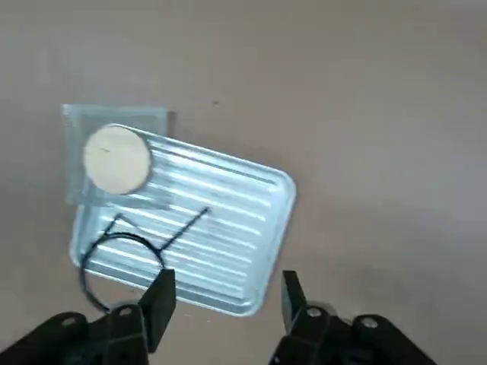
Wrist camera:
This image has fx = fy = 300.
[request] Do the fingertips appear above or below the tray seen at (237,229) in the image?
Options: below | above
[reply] below
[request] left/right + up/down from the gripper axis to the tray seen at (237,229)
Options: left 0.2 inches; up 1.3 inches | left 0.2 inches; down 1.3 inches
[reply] left 0.2 inches; down 1.3 inches
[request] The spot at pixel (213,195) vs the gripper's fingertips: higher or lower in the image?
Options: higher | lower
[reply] higher
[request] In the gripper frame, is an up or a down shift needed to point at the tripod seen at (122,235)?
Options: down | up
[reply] down
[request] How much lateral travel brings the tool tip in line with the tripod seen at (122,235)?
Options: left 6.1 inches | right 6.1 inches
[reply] left 6.1 inches
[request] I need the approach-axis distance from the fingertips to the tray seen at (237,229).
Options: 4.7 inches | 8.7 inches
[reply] 8.7 inches
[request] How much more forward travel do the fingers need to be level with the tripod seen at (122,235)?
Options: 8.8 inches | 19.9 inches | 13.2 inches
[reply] 8.8 inches
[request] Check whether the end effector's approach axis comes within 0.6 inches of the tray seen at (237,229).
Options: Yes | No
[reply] No
